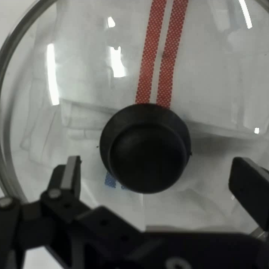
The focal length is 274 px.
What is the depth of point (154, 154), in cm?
18.2
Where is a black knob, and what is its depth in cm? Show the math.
Pixel: (149, 161)
Endpoints: (114, 115), (178, 179)
Size in pixels = √((178 − 114)² + (179 − 115)²) = 91 px
Real size ≈ 6.3 cm
Depth = focal length × real size ÷ size in pixels = 274 × 6.3 ÷ 91 = 19.0 cm
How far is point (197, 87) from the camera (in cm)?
21.0
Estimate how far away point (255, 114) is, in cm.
21.3
